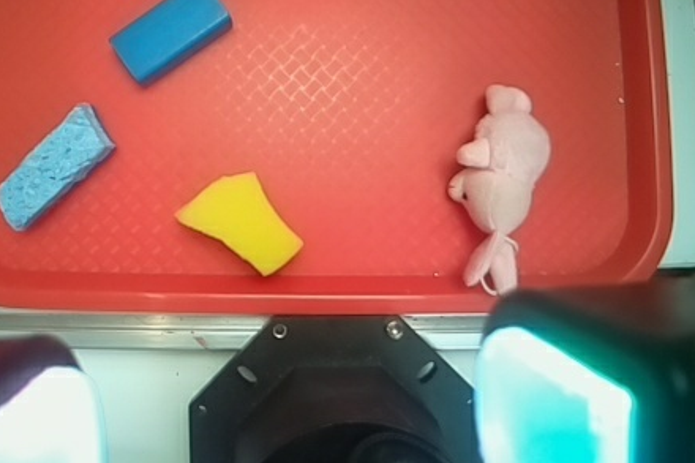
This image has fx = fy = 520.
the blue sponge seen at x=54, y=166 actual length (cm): 7
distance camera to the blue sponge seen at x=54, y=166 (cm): 27
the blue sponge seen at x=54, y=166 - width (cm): 3
